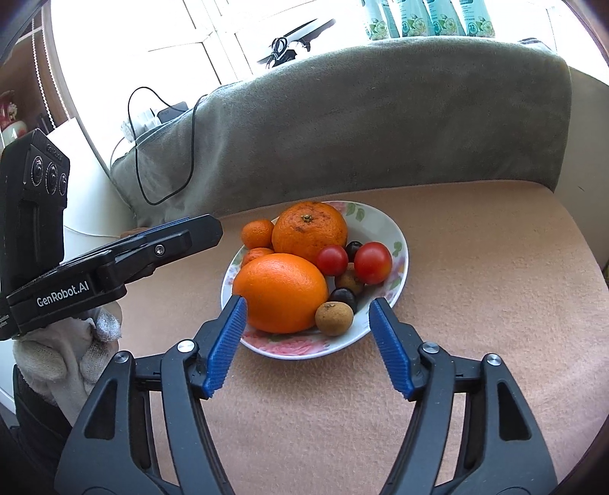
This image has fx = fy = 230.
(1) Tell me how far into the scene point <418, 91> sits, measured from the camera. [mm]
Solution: 179mm
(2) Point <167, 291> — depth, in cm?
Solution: 30.4cm
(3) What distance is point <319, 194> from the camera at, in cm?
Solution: 31.0cm
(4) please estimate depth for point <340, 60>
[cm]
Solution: 18.0cm
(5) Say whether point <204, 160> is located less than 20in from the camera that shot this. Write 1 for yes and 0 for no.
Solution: 1
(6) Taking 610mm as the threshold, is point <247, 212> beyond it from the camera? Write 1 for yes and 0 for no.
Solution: 0
